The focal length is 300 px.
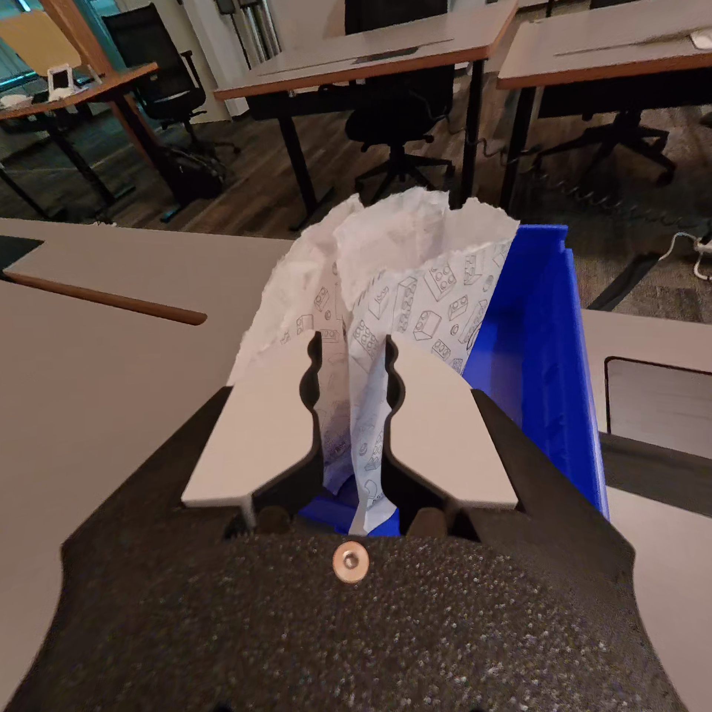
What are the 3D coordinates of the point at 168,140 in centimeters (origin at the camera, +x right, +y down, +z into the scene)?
(-233.8, -269.0, 372.6)

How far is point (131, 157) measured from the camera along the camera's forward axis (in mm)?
3846

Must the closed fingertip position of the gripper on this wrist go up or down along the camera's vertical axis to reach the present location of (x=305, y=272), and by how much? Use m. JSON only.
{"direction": "up", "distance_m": 0.047}

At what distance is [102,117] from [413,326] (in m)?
7.412

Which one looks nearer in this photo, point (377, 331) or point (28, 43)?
point (377, 331)

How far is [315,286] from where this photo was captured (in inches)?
7.48

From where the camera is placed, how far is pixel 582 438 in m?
0.178

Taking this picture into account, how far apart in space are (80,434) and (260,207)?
238.0cm

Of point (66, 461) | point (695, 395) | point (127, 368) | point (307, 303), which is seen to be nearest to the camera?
point (307, 303)

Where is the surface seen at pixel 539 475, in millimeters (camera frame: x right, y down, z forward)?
(42, 27, 68)

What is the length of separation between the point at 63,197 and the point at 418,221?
4815 millimetres

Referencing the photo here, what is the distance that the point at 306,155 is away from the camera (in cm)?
277.4

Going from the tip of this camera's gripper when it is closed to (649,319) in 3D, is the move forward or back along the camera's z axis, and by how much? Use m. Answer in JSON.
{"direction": "forward", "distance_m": 0.176}

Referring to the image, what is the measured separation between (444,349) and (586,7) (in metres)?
5.810

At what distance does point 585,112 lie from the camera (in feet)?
3.337

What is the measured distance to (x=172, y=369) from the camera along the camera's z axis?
1.076 ft

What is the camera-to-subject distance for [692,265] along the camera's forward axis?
1.219 metres

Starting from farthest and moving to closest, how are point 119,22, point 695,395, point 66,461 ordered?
point 119,22
point 66,461
point 695,395

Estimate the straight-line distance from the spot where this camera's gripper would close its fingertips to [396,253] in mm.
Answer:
69

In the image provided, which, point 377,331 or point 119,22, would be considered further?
point 119,22

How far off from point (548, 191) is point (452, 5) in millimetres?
2694

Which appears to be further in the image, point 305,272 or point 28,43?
point 28,43

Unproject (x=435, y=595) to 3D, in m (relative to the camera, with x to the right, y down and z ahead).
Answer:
(0.012, 0.036, 0.046)

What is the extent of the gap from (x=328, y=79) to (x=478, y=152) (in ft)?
4.753

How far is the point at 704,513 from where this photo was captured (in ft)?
0.717

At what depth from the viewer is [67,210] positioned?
9.915 feet

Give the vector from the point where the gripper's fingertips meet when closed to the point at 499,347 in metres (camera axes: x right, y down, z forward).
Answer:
(0.161, 0.000, 0.189)
